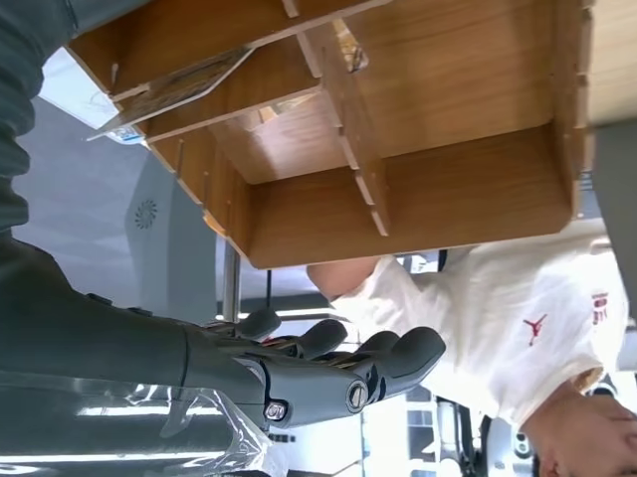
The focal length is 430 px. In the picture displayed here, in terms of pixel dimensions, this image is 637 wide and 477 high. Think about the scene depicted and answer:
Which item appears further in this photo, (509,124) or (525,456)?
(525,456)

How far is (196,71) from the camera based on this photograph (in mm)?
178

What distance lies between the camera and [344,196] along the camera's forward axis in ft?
0.896

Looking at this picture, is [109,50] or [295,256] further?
[295,256]

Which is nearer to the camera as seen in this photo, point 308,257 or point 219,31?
point 219,31

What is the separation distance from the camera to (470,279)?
742 mm

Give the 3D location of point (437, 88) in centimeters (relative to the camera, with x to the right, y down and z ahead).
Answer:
(6.2, -7.9, 22.7)

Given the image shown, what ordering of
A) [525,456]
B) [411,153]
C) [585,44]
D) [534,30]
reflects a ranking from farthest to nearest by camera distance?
[525,456]
[411,153]
[534,30]
[585,44]

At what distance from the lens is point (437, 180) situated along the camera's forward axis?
25.1cm

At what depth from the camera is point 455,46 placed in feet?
0.676

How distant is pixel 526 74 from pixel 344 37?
0.301ft

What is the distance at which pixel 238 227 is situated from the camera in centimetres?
28.4

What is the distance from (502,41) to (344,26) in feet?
0.243

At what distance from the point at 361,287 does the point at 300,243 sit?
16.85 inches

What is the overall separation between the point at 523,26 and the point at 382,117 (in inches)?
3.16

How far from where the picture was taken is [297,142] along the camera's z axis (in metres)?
0.268

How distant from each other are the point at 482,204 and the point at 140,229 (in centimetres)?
115.0

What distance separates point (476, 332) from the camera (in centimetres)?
72.6

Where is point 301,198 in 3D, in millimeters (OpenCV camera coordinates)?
(-12, -27, 286)

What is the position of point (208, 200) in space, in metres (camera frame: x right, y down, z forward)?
(-0.066, -0.023, 0.258)

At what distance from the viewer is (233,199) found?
0.284 m

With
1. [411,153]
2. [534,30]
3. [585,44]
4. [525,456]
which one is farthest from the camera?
[525,456]

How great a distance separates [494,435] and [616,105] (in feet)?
5.213
